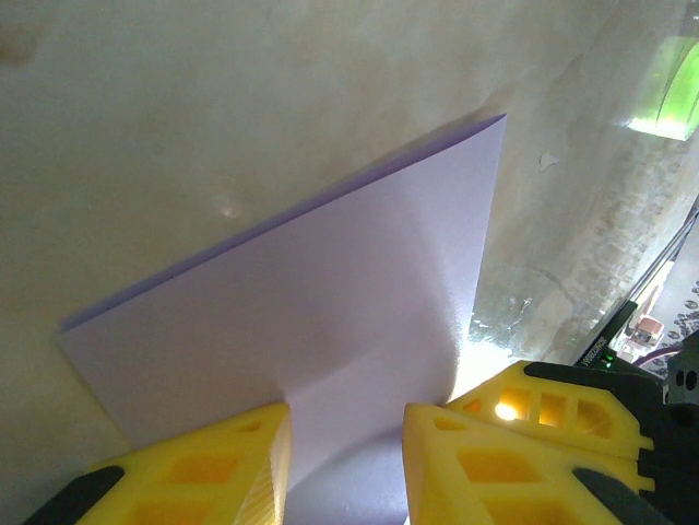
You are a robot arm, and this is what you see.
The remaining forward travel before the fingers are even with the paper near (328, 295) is 7 millimeters.
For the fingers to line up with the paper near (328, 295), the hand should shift 4 millimeters to the left.
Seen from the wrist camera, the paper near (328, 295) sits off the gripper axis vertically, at 28 millimeters up.
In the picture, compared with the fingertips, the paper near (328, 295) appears higher.
